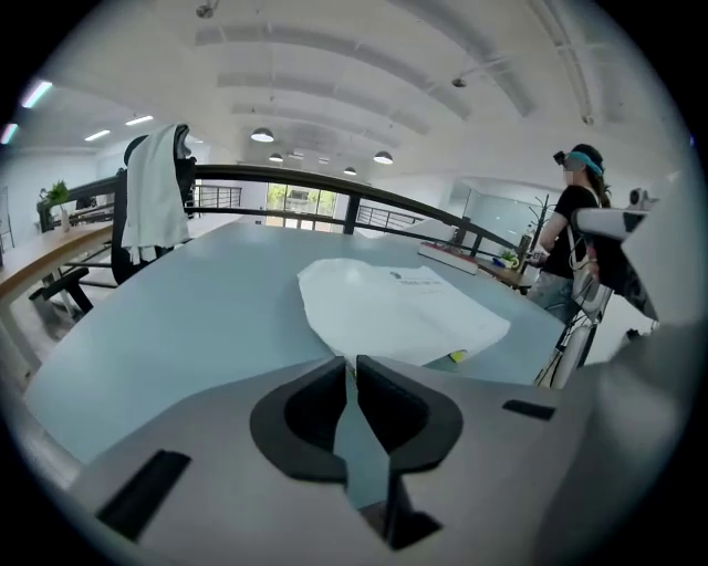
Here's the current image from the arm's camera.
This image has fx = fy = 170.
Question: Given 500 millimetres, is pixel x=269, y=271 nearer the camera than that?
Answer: Yes

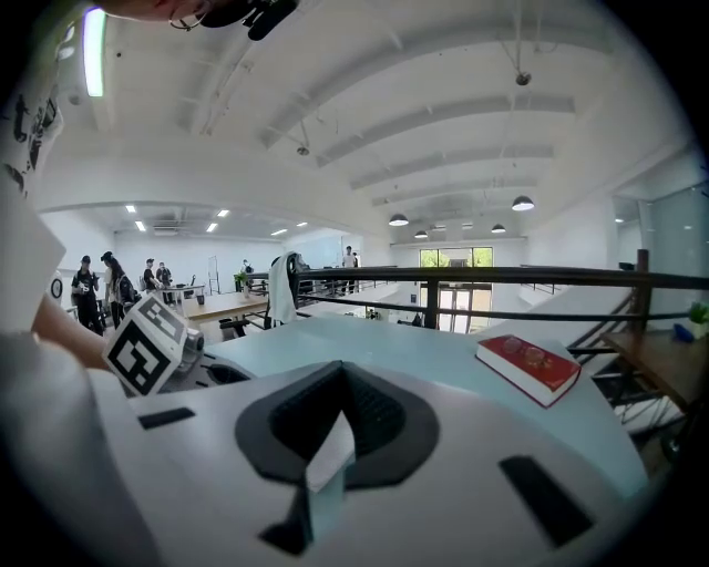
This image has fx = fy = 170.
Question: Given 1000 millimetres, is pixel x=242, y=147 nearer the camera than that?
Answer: No

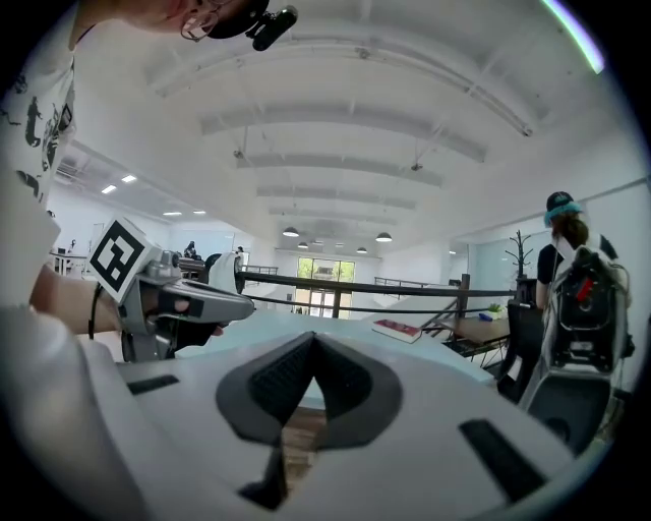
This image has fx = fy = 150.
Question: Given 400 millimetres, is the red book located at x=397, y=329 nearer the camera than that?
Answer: No

